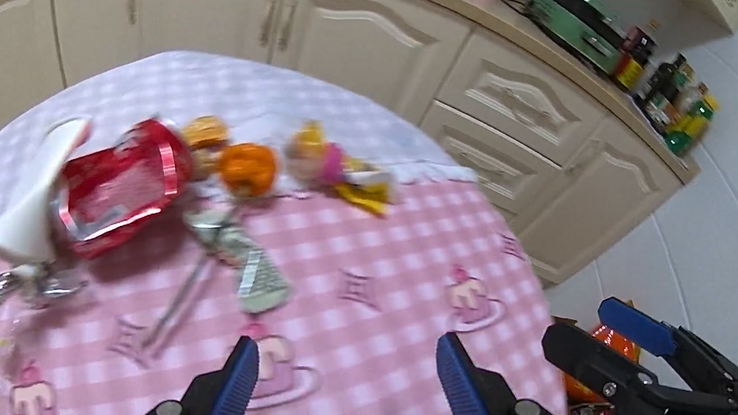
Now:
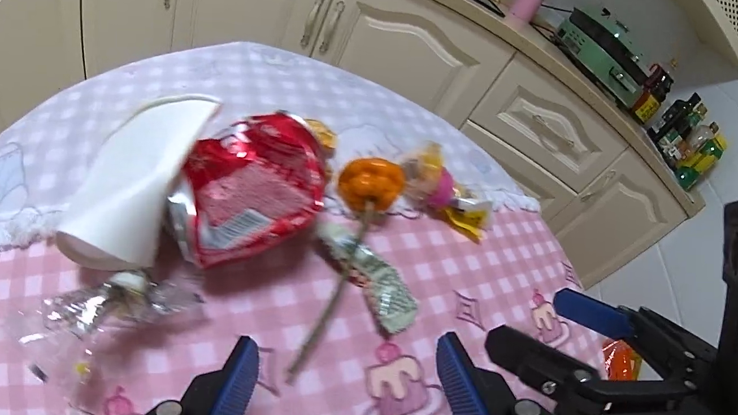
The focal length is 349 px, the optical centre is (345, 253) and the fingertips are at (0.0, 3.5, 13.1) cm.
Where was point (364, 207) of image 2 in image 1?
[238, 191]
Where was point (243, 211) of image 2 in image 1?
[113, 207]
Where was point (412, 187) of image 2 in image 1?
[295, 167]
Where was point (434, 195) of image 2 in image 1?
[321, 172]
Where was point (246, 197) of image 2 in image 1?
[120, 195]
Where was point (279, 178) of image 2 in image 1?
[149, 175]
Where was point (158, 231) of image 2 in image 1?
[47, 230]
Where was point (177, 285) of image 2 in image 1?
[74, 274]
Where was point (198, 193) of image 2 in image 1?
[80, 196]
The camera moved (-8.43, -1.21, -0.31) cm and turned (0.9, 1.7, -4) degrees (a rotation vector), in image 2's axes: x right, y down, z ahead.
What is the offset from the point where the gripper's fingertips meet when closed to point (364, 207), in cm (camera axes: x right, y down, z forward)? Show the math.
Same point in image 1: (238, 191)
Lens distortion: small
With the camera's turn undone = (238, 191) rotated by (-0.9, -1.7, 4) degrees = (231, 188)
Disparity in x = 231 − 364 = -133 px
Pixels from centre = 231 − 345 = -114 px
Depth = (focal length × move right − pixels from centre × move ahead) / disparity = (349 × (-8.43) − (-114) × (-0.31)) / (-133) = (-2942.07 − 35.34) / (-133) = -2977.41 / (-133) = 22.4 cm
Right of the camera = (x − centre x) × depth / focal length = (364 − 345) × 22.4 / 349 = 1.2 cm
Down from the camera = (y − centre y) × depth / focal length = (207 − 253) × 22.4 / 349 = -3.0 cm
Offset = (right, down, depth) − fingertips = (1.2, -3.0, 22.4) − (0.0, 3.5, 13.1) = (1.2, -6.5, 9.3) cm
Would closing now pinch that exact spot? no
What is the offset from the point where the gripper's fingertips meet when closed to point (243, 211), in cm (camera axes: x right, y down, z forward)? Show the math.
Same point in image 1: (113, 207)
Lens distortion: too large to triangulate
Depth by eye ≈ 16.5 cm
Right of the camera ≈ -5.0 cm
Down from the camera ≈ -2.1 cm
Offset = (right, down, depth) − fingertips = (-5.0, -2.1, 16.5) − (0.0, 3.5, 13.1) = (-5.0, -5.6, 3.4) cm
Would closing now pinch that exact spot? no
